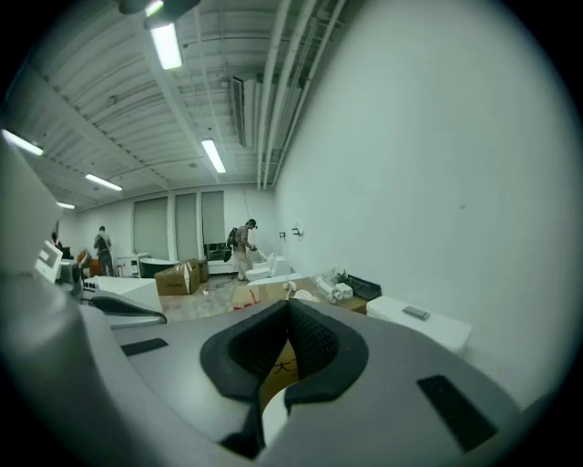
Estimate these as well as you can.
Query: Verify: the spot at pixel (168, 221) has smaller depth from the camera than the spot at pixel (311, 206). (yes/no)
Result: No
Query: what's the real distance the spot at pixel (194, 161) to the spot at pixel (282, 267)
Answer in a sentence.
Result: A straight line from the spot at pixel (194, 161) to the spot at pixel (282, 267) would be 2.88 metres long.
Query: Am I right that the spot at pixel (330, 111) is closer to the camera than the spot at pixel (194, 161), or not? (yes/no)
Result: Yes
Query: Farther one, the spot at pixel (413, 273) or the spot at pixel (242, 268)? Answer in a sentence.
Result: Checking the spot at pixel (413, 273) against the spot at pixel (242, 268), the farther from the camera turns out to be the spot at pixel (242, 268).
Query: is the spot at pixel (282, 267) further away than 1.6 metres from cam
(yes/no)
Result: Yes
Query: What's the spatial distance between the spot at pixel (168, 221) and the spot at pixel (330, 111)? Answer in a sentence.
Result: Measured point to point, the spot at pixel (168, 221) and the spot at pixel (330, 111) are 4.37 metres apart.
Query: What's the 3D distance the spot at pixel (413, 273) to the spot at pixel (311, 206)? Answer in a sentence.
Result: As the crow flies, the spot at pixel (413, 273) to the spot at pixel (311, 206) is 1.14 metres.
